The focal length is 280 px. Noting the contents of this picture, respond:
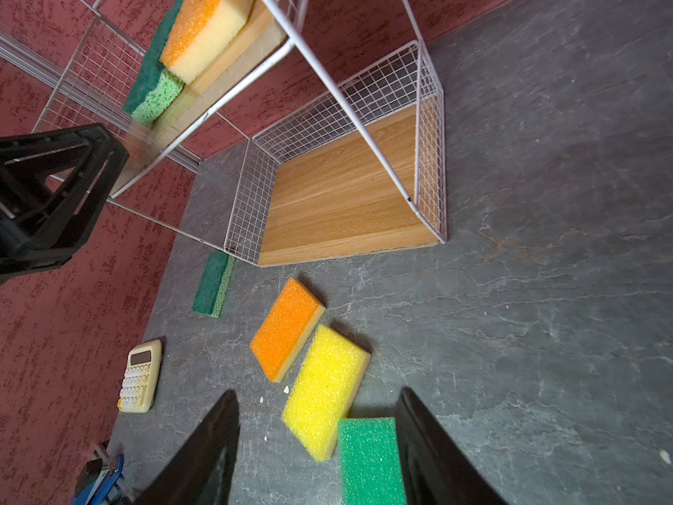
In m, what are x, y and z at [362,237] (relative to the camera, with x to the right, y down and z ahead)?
(0.031, -0.018, 0.360)

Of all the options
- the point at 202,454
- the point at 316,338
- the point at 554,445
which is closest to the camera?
the point at 202,454

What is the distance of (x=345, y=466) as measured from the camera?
28.4 cm

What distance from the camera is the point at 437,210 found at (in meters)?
0.313

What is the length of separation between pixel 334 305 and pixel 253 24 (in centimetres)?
29.4

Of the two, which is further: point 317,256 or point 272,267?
point 272,267

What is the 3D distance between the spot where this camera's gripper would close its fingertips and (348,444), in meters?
0.233

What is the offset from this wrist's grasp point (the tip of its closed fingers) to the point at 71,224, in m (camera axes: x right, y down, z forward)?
(-0.184, -0.067, 0.095)

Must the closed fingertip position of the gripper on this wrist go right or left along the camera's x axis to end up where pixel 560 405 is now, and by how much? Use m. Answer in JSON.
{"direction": "right", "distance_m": 0.174}

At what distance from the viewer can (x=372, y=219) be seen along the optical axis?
0.360 meters

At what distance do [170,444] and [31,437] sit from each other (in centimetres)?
36.2

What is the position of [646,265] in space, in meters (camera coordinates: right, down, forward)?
(0.223, 0.009, 0.226)

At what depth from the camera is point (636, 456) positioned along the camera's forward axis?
0.202 m

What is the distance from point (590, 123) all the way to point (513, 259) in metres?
0.133

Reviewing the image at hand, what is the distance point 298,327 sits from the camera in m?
0.370

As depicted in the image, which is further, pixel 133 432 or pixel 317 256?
pixel 133 432

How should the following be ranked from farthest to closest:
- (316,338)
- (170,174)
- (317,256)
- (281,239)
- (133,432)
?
(170,174), (133,432), (281,239), (317,256), (316,338)

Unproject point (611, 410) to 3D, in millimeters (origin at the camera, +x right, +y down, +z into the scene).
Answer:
(187, 101, 214)

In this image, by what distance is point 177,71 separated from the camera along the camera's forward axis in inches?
6.90

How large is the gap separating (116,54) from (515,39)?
697 millimetres

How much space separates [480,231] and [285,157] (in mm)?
364

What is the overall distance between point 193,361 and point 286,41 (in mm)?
535

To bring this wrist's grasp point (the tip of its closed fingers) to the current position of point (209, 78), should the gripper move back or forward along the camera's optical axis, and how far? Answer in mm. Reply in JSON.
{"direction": "forward", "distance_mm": 65}

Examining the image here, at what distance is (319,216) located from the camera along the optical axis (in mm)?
418

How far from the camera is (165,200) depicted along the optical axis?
783mm

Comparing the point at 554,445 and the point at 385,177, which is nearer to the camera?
the point at 554,445

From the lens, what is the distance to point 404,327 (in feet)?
1.026
